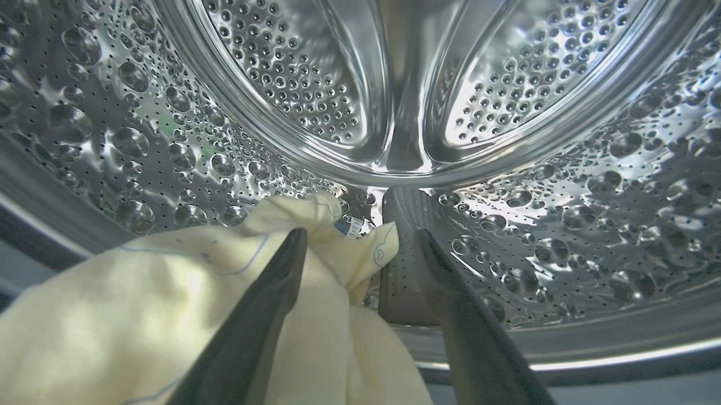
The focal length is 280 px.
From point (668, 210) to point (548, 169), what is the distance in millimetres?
99

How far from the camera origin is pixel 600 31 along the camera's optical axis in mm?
256

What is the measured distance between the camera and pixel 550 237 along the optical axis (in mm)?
237

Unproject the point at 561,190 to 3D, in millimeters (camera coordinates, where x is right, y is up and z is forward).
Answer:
(189, 4, 254)

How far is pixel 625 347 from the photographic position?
4.40 inches

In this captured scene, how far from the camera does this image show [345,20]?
276 millimetres

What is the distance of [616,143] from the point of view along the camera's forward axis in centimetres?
23.6

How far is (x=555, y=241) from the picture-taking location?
232 millimetres

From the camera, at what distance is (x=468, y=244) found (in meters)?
0.265

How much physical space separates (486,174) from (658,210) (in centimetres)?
15.4

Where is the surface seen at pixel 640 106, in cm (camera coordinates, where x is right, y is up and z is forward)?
(25.2, 8.0, 23.4)

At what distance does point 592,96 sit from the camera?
0.271m

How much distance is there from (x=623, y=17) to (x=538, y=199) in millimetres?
189

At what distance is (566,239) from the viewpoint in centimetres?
22.8

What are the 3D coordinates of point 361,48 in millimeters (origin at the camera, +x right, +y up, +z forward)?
(2, 155, 288)

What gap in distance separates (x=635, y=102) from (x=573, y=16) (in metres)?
0.099
